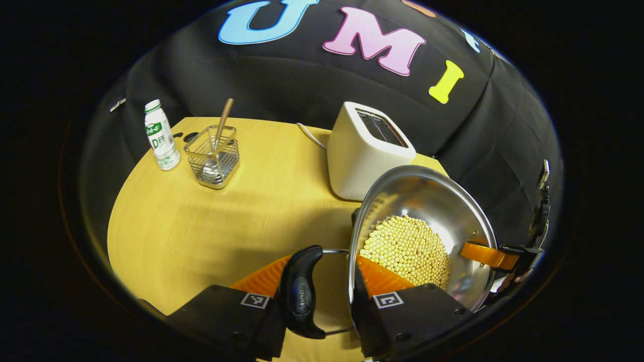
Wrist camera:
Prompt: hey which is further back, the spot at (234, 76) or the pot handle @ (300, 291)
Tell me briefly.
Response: Farther: the spot at (234, 76)

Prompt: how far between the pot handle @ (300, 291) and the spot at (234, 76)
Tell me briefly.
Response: The distance is about 67.7cm.

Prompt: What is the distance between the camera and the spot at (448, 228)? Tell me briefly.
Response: That's 21.4cm.

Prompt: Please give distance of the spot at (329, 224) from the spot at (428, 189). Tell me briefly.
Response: Best guess: 19.5cm.

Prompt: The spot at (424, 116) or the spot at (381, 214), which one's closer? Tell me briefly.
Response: Pretty sure it's the spot at (381, 214).

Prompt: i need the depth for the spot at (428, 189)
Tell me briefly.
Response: It's about 21.4cm away.

